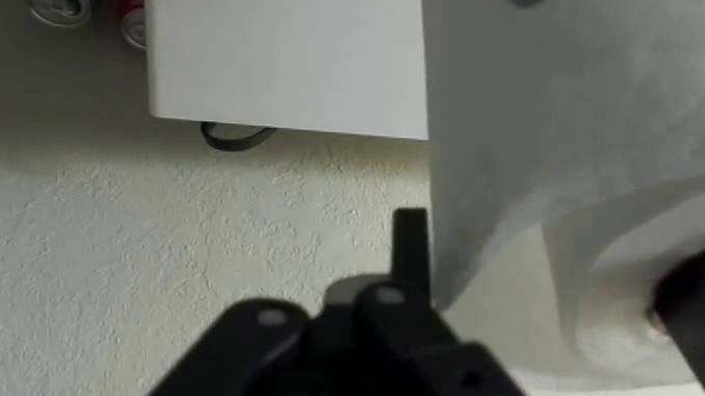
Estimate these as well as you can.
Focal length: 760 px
Prompt: which is nearer, the roll @ 663,3 or point 312,52
Response: The roll @ 663,3.

Prompt: What's the distance to point 593,54 from the camera position? A rough figure will do.
Response: 13 cm.

Prompt: Is point 319,246 less than 30 cm from the camera? Write 1 for yes and 0 for no.
Response: 0

Prompt: What is the distance between the camera and point 271,113? A rough figure will do.
Response: 52 cm.

Prompt: Need depth of point 371,173 from the camera. A rough figure will do.
Response: 69 cm.

